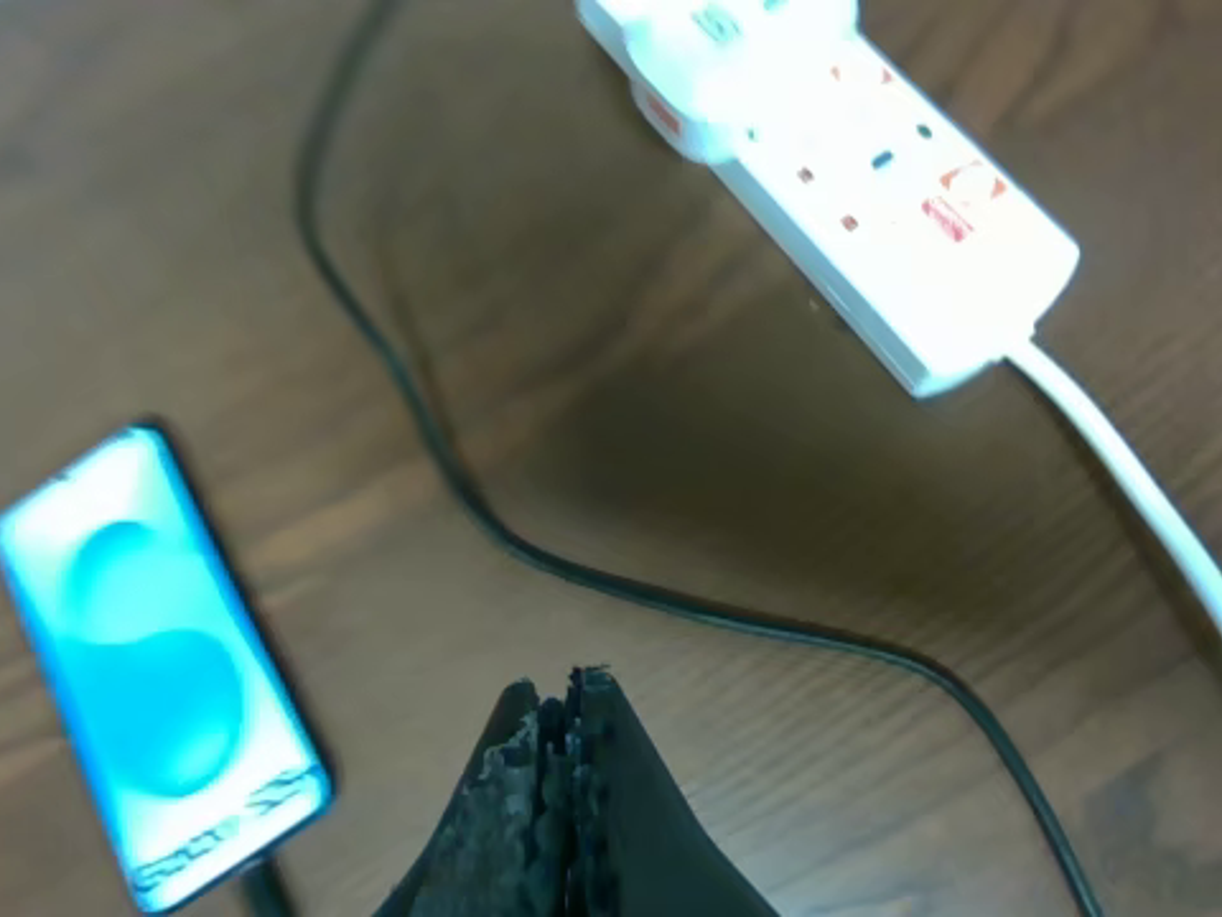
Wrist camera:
A graduated filter darkens the photo progressively toward its bottom edge. Which of the phone or the white adapter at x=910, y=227 gets darkened more?
(A) the phone (B) the white adapter
A
With pixel rows counted downward from the top edge, which has the smaller row number, the white adapter or the phone?
(A) the phone (B) the white adapter
B
If x increases rightward in the image, is the image x of the white adapter minus the image x of the phone positive or negative?
(A) negative (B) positive
B
If the gripper is at the image centre, which way, left or right, must it move in the image to reach the phone?
(A) left (B) right
A
